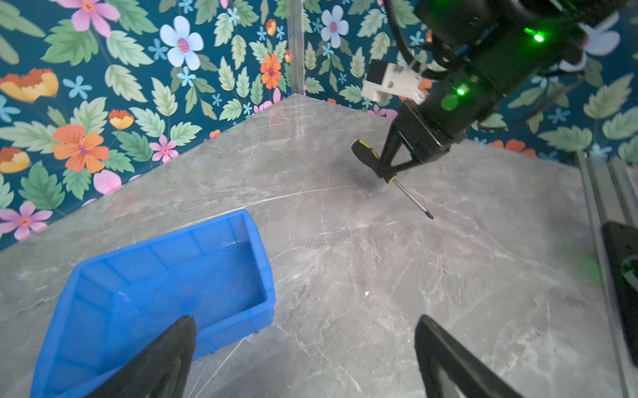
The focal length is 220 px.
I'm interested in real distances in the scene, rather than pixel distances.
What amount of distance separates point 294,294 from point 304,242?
3.04 inches

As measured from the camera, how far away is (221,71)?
1.815 feet

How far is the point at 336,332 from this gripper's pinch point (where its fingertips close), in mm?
182

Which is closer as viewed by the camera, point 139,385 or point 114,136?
point 139,385

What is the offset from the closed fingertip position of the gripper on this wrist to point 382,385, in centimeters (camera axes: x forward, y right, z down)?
(12.2, 7.6, 11.8)

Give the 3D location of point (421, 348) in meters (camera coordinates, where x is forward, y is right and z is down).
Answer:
(0.089, 0.046, 0.056)

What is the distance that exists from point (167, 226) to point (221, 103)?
13.77 inches

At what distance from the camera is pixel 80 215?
391mm

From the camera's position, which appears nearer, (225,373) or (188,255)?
(225,373)

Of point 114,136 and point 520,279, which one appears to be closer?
point 520,279

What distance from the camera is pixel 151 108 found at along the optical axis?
46.3cm

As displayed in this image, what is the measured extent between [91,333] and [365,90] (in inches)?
16.62

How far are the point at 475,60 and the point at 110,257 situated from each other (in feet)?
1.410

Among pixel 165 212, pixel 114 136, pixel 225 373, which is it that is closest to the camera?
pixel 225 373

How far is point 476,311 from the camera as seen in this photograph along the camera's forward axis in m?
0.261

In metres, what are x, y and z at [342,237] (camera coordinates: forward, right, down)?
(0.341, 0.055, 0.053)

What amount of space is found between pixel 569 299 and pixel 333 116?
543 millimetres

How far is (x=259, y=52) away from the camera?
0.619 meters

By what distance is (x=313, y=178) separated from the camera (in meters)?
0.445

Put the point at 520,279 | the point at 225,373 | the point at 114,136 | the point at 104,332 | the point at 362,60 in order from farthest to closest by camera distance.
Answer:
the point at 362,60 > the point at 114,136 > the point at 520,279 > the point at 104,332 > the point at 225,373

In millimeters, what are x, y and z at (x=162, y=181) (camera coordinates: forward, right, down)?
(443, -285, -36)

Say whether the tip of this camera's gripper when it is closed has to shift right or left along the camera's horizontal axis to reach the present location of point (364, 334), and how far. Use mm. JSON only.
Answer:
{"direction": "right", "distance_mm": 66}

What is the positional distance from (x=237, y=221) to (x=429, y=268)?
0.268 m

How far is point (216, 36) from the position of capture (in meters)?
0.517

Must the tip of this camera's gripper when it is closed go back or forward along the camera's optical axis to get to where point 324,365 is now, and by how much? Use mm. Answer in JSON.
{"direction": "forward", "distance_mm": 134}

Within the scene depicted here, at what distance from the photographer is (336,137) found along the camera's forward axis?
1.807 feet

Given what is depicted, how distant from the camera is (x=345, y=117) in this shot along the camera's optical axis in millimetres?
611
